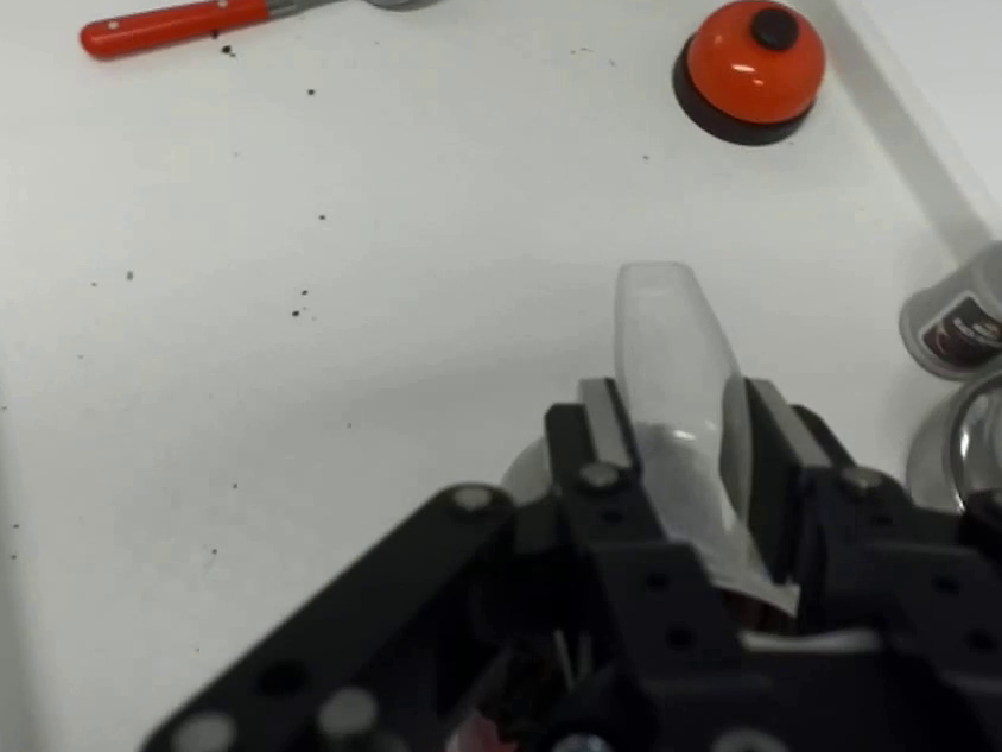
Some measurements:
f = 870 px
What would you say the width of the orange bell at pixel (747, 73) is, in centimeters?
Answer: 6.5
